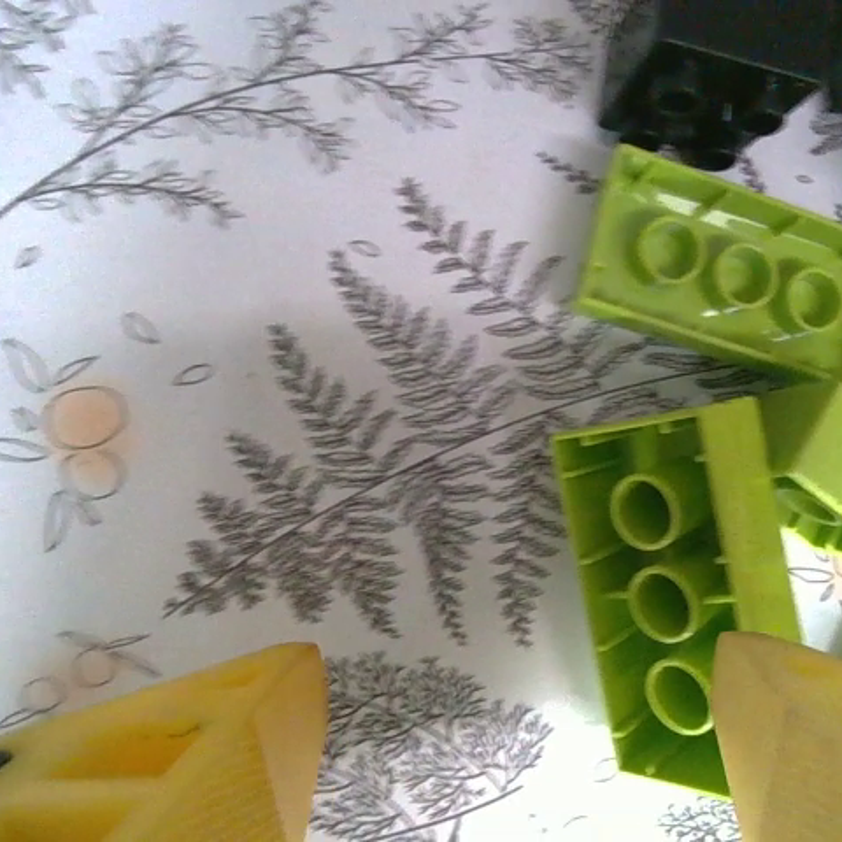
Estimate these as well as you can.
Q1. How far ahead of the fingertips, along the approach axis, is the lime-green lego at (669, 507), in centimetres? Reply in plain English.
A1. To be level with the lime-green lego at (669, 507), the gripper must still advance 3.4 cm.

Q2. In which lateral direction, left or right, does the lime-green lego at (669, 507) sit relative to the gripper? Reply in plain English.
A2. Aligning the TCP with the lime-green lego at (669, 507) requires a shift to the right.

